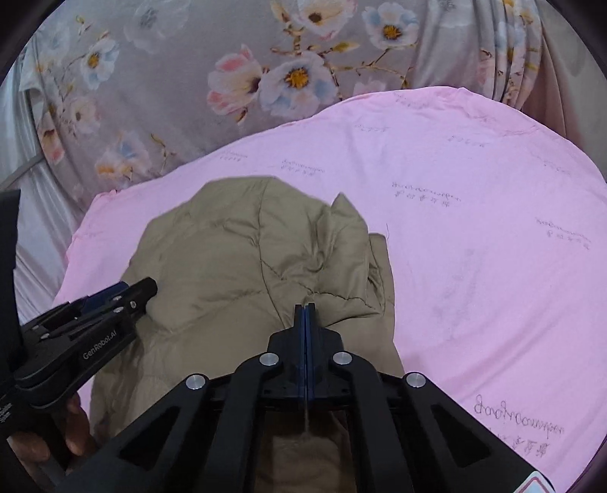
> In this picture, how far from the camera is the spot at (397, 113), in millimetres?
503 mm
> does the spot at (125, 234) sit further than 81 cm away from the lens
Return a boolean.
False
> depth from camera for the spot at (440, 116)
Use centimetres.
46.2 cm
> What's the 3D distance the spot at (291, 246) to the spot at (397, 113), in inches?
22.0 in
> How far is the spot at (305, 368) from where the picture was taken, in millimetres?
75 mm
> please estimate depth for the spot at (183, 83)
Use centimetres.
45.6 cm
